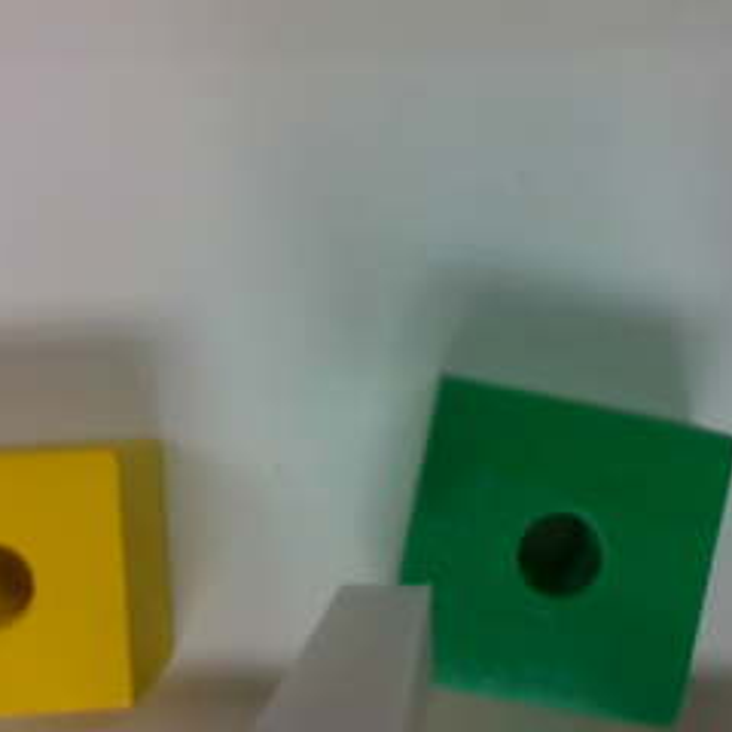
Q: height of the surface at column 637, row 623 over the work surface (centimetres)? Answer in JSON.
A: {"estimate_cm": 2.9}
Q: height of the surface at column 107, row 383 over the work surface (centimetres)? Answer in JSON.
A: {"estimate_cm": 0.0}
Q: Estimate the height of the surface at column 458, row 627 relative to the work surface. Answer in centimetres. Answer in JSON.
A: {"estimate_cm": 2.9}
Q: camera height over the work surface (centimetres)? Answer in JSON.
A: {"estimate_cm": 20.9}
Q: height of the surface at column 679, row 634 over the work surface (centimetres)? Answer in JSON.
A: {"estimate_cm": 2.9}
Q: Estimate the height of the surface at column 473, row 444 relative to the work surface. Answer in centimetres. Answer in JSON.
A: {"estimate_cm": 2.8}
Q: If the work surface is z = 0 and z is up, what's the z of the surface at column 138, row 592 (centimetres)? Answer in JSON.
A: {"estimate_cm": 2.1}
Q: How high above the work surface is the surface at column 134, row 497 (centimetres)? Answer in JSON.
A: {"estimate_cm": 2.0}
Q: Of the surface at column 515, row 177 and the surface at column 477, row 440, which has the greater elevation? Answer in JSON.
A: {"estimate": "surface at column 477, row 440"}
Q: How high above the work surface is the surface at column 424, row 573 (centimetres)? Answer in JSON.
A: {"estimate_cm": 2.8}
